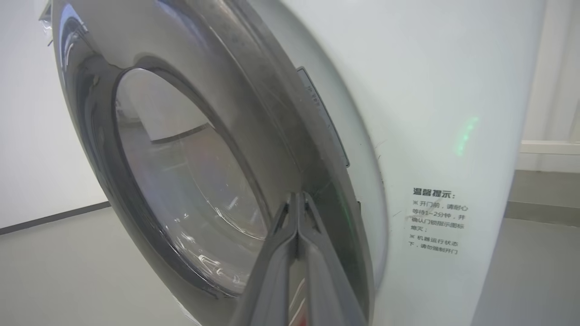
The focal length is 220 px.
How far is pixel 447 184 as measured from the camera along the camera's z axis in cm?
11.0

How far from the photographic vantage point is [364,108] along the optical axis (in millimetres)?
117

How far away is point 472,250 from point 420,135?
0.069 meters

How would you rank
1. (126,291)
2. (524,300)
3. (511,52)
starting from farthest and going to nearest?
(126,291), (524,300), (511,52)

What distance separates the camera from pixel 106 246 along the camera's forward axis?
1.001m

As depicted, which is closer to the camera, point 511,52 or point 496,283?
point 511,52

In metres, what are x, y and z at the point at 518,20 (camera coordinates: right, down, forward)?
(0.086, -0.054, 0.077)

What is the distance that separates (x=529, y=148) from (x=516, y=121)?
0.927 m

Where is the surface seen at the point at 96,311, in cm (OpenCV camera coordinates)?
(-61.2, 47.0, 66.9)

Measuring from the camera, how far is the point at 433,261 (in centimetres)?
12.8

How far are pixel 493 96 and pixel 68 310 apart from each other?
1.128m

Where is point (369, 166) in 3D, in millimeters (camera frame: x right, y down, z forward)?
(45, 1, 123)

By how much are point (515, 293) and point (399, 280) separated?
26.23 inches

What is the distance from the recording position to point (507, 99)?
3.42 inches

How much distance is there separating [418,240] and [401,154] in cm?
5.4

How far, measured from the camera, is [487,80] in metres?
0.088

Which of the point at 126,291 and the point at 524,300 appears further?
the point at 126,291

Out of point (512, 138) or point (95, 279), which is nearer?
point (512, 138)

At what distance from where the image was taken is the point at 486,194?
4.06 inches

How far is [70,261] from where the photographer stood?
928 mm

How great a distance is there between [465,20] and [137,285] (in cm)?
101.5

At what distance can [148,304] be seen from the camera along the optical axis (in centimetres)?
67.2

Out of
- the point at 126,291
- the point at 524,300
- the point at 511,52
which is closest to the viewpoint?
the point at 511,52
